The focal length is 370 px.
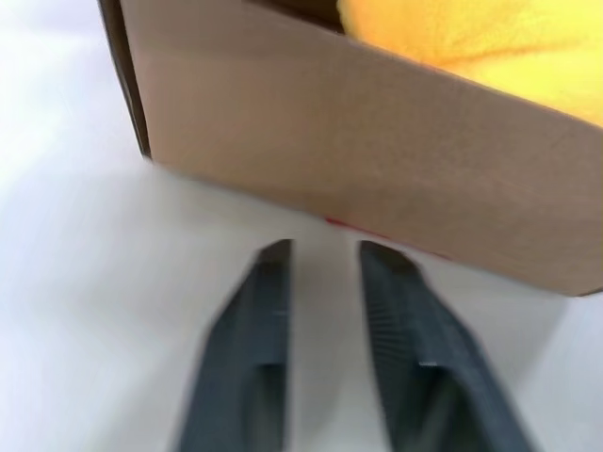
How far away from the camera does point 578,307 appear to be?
12.0cm

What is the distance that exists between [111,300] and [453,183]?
86 mm

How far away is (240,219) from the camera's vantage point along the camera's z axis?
104 mm

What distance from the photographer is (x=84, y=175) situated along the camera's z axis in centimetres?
10.4

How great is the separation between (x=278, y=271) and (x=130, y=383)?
46mm

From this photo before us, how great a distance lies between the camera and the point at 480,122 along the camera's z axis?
63 mm

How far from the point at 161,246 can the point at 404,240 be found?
0.067 metres

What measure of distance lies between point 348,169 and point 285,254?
0.078ft

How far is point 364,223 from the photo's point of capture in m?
0.104

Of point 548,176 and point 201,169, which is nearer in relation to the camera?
point 548,176

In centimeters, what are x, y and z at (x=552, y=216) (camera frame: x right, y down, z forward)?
(5.8, -0.3, 8.4)

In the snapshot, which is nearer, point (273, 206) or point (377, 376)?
point (377, 376)

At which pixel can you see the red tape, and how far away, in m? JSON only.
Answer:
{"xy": [337, 222], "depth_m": 0.108}

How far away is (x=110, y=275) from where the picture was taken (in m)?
0.095

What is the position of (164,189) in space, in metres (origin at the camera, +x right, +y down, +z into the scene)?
(-0.038, -0.011, 0.105)

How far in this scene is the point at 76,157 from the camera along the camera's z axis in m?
0.105

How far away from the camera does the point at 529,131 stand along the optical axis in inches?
2.48
